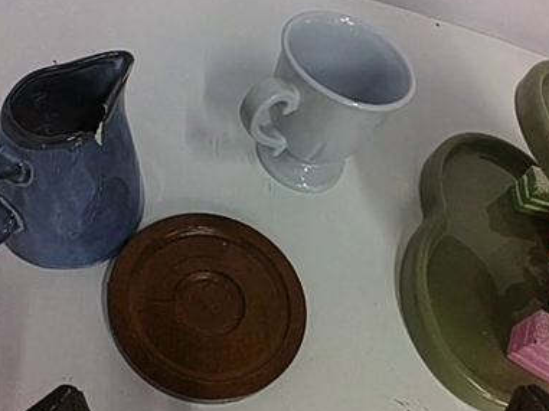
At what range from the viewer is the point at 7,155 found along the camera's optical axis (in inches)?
7.83

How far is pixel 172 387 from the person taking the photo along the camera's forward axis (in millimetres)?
230

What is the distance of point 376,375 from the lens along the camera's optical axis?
27.5 cm

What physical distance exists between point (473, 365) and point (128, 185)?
0.24 metres

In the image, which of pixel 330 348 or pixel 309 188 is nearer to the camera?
pixel 330 348

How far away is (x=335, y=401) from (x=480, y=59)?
44.0 cm

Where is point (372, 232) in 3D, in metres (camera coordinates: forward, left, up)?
(0.335, -0.068, -0.019)

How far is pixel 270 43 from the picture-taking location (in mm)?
418

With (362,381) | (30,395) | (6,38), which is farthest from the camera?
(6,38)

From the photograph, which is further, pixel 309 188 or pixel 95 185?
pixel 309 188

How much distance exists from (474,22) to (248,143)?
412mm

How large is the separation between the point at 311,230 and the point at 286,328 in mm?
77

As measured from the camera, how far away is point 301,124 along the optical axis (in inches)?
11.14

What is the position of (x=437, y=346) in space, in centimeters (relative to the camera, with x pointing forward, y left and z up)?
(28.2, -9.9, -8.8)

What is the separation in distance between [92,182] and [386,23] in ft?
1.29

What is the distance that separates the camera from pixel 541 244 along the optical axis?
37.1 cm

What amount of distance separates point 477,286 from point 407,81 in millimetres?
154

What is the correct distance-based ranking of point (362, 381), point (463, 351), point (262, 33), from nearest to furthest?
point (362, 381) → point (463, 351) → point (262, 33)

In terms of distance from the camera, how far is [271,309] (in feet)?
0.89

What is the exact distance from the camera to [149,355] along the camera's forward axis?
236mm

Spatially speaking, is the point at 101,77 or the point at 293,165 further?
the point at 293,165

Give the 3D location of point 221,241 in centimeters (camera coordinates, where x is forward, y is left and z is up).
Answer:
(28.5, 3.1, -2.1)

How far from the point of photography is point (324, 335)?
0.28 metres
